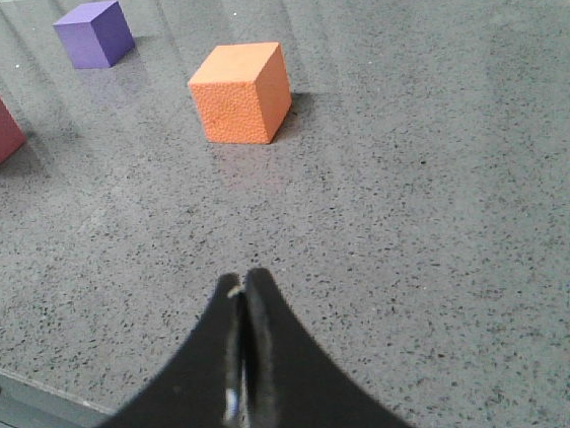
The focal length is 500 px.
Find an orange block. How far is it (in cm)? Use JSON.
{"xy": [239, 87], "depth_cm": 37.8}
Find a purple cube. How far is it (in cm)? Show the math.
Location: (93, 31)
Edge pixels: (81, 4), (111, 65)
Apparent size = sqrt((111 - 81)^2 + (65 - 4)^2) = 68 px
True size ≈ 8.2 cm
Distance = focal length * true size / apparent size = 500 * 8.2 / 68 = 60.3 cm
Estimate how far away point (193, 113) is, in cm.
47.4
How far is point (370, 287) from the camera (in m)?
0.278
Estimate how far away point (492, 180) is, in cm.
31.8
